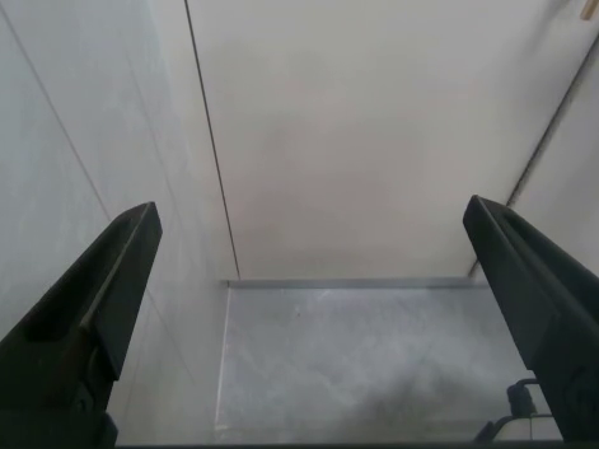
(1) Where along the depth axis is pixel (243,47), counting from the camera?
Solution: Around 15.5 inches
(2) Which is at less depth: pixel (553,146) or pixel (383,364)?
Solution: Pixel (553,146)
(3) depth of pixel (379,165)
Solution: Around 20.6 inches
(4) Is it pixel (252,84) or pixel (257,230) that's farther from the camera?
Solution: Pixel (257,230)
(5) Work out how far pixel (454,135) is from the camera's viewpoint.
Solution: Around 19.5 inches
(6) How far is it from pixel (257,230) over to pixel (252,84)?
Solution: Around 9.3 inches
